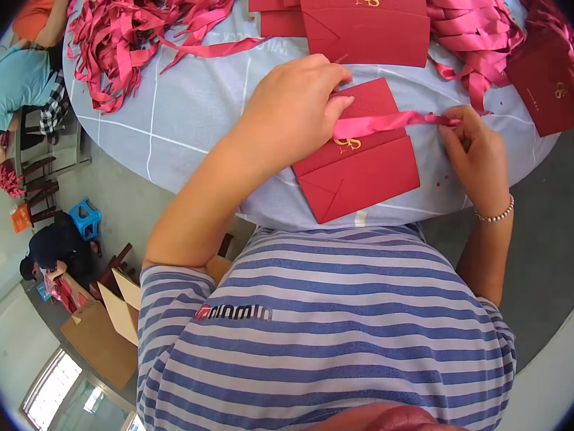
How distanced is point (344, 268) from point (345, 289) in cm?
2.1

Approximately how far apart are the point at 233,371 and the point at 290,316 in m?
0.062

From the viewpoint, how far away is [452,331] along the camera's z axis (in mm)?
125

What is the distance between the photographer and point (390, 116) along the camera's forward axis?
0.674ft

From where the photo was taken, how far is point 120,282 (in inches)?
20.90

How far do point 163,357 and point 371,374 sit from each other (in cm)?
15.7

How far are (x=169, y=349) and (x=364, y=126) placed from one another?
0.281 metres

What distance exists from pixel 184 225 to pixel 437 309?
0.241 metres

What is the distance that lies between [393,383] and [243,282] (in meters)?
0.146

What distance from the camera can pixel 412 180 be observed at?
23.6cm

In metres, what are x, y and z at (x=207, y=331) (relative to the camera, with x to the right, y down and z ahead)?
(-0.064, 0.093, 0.151)

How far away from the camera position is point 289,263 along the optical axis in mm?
196

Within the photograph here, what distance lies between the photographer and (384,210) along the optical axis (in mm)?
257

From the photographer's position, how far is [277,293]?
174 mm

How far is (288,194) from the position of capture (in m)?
0.271

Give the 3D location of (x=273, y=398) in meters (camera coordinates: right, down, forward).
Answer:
(-0.010, 0.118, 0.106)

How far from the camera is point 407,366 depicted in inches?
4.25

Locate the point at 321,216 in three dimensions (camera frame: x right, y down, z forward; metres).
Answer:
(0.042, 0.001, 0.270)
